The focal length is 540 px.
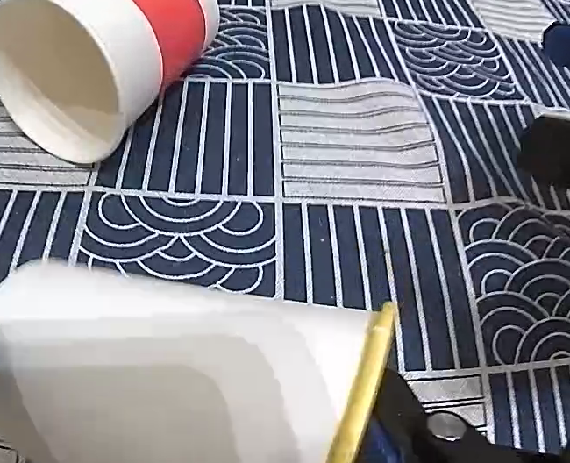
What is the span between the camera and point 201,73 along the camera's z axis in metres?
0.256

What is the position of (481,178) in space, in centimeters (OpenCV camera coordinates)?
(9.2, -2.2, 23.7)

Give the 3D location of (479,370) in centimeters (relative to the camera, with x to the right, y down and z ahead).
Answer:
(7.2, 5.0, 18.2)

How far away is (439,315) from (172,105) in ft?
0.485

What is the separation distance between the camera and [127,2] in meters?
0.182

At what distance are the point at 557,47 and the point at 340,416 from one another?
18.4 centimetres

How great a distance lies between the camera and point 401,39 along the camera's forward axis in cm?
29.9

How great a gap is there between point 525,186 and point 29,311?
0.219 meters

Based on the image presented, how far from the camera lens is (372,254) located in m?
0.205

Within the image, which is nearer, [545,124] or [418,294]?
[545,124]

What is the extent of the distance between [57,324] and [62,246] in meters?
0.086

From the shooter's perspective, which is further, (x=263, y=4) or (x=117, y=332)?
(x=263, y=4)

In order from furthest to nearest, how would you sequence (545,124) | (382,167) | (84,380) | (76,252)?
(382,167)
(76,252)
(545,124)
(84,380)

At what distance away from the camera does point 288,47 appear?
0.278m

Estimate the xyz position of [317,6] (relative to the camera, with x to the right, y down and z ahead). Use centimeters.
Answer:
(2.4, -13.0, 30.1)

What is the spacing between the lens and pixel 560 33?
0.195 meters

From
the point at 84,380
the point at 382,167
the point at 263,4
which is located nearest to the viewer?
the point at 84,380

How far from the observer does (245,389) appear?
9.5 centimetres

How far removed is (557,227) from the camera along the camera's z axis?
225mm

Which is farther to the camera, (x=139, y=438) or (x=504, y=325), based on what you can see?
(x=504, y=325)

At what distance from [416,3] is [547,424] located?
0.265m

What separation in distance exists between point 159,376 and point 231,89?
0.590 ft

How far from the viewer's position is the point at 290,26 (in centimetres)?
29.1
